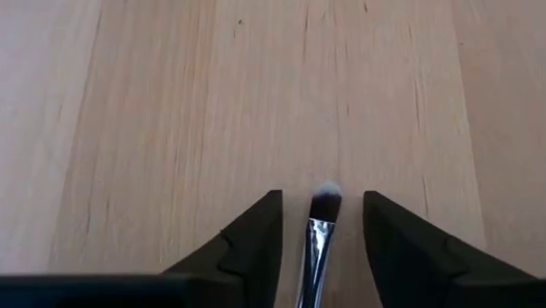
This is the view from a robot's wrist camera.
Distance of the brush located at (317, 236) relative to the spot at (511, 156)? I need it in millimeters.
66 mm
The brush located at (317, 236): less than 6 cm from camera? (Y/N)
N
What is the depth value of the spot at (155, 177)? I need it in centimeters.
10.7 cm
